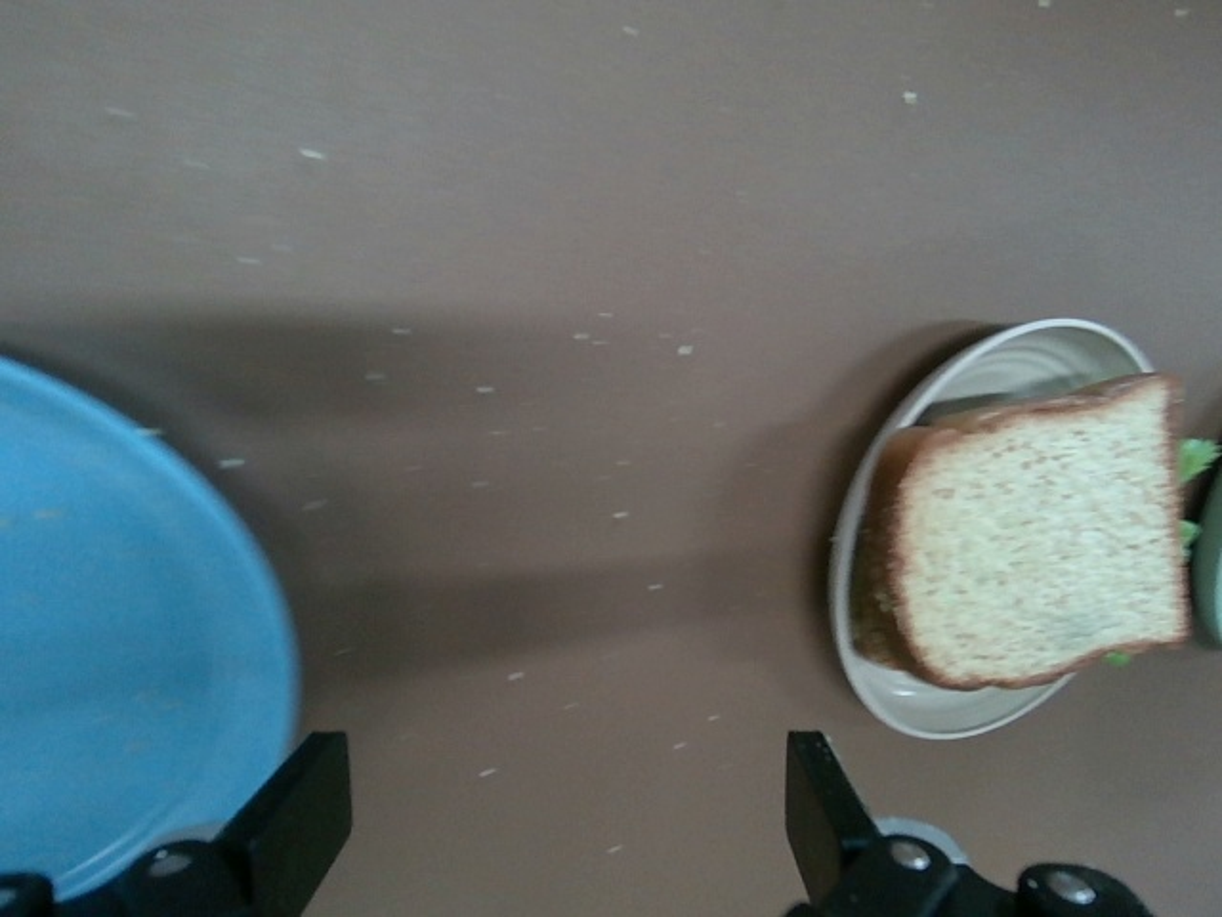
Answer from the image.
In normalised coordinates running from -1 at the right edge to +1 at the left edge, is the blue plate at [149, 648]'s horizontal coordinate positive or negative?
Answer: Positive.
If I flick the blue plate at [149, 648] sideways toward whichever left-or-right border of the image is closest, does it go right or left?
Answer: Left.
